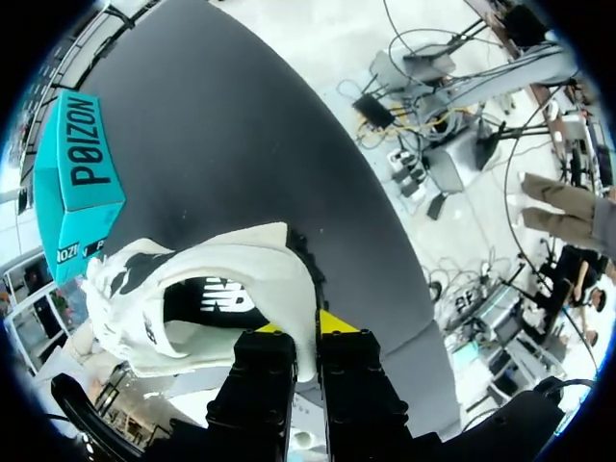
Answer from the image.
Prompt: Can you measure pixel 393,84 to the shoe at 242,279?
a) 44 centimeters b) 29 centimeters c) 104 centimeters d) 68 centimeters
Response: c) 104 centimeters

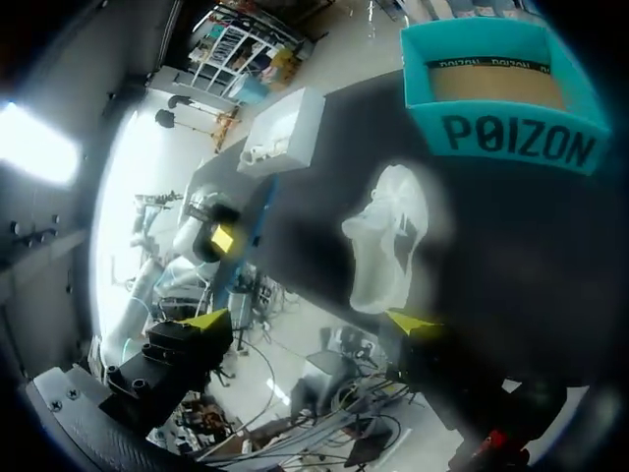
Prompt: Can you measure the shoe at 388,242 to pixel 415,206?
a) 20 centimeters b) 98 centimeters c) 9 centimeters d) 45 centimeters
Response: c) 9 centimeters

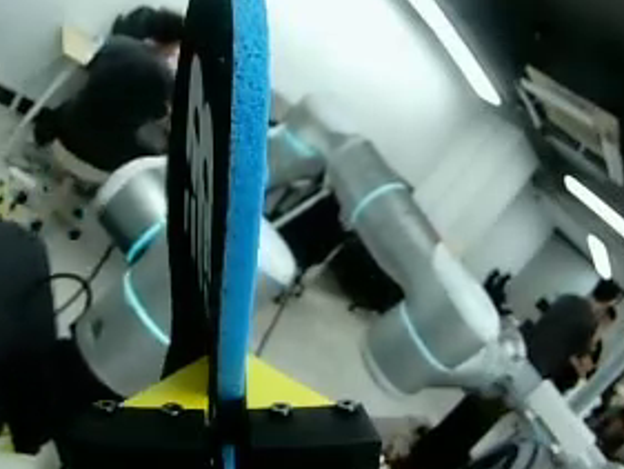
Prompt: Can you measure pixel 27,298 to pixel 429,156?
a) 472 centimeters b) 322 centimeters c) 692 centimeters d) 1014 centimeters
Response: a) 472 centimeters

